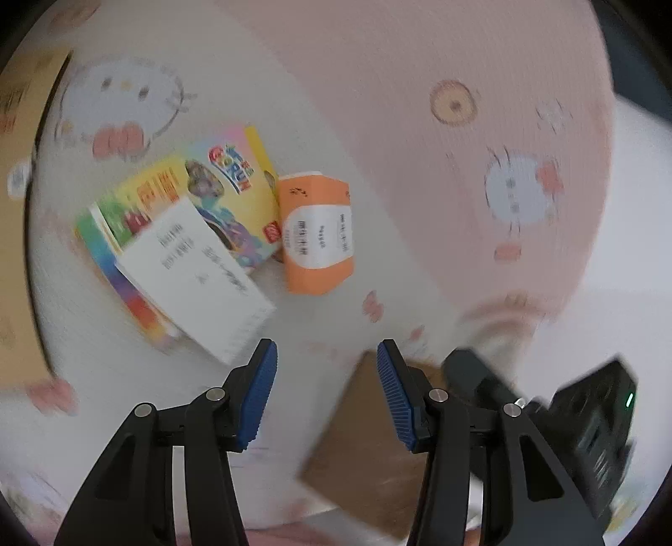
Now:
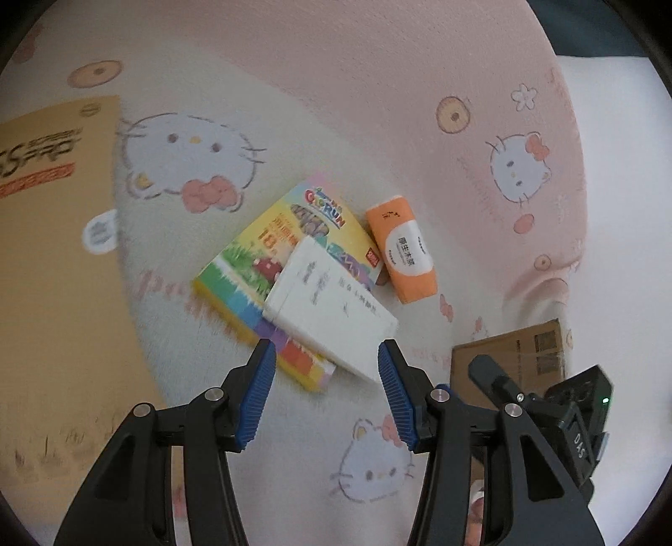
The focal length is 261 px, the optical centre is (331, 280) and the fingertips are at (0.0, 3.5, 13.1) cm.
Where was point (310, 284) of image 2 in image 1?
[168, 247]
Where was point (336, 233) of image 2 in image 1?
[232, 197]
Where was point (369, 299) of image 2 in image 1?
[239, 277]
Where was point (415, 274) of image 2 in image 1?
[303, 266]
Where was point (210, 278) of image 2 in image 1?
[84, 223]
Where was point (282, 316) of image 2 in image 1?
[127, 271]
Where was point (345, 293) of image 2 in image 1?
[209, 264]
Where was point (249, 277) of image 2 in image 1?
[115, 228]
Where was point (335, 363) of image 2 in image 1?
[178, 328]
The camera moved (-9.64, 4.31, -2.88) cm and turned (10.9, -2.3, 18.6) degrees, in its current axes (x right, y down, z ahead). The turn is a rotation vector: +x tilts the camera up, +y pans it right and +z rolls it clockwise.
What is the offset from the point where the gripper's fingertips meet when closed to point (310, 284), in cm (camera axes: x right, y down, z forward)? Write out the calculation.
In image 1: (168, 247)
Lens distortion: too large to triangulate
Depth by eye: about 19.9 cm
Right of the camera = (x - centre x) * depth / focal length = (310 - 331) * 19.9 / 261 = -1.6 cm
Down from the camera = (y - centre y) * depth / focal length = (284 - 280) * 19.9 / 261 = 0.3 cm
From the fingertips = (right, down, depth) - fingertips = (-1.6, 0.3, 19.9) - (0.0, 3.5, 13.1) = (-1.6, -3.2, 6.8) cm
Between the fingers? no
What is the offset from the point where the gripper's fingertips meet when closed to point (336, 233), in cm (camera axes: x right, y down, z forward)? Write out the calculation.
In image 1: (232, 197)
Lens distortion: too large to triangulate
Depth by eye: about 25.1 cm
Right of the camera = (x - centre x) * depth / focal length = (336 - 331) * 25.1 / 261 = 0.5 cm
Down from the camera = (y - centre y) * depth / focal length = (233 - 280) * 25.1 / 261 = -4.5 cm
From the fingertips = (right, down, depth) - fingertips = (0.5, -4.5, 25.1) - (0.0, 3.5, 13.1) = (0.5, -8.0, 12.0) cm
Between the fingers? no
